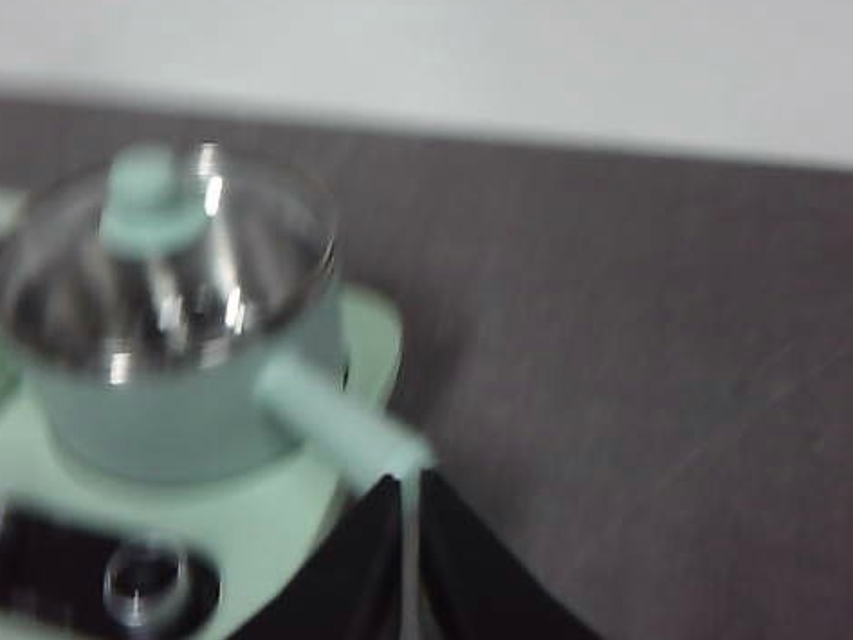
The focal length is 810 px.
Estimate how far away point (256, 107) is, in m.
0.81
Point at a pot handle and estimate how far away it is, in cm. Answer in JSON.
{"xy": [365, 442], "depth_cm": 31.6}
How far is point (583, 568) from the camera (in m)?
0.41
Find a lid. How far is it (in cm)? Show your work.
Position in the image: (157, 262)
Edge pixels: (12, 335), (310, 186)
Apparent span = √((310 − 12)² + (335 − 186)²) = 333 px
True span ≈ 15.2 cm
Depth = focal length × true span ÷ apparent span = 810 × 15.2 ÷ 333 = 37.0 cm
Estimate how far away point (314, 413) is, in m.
0.33
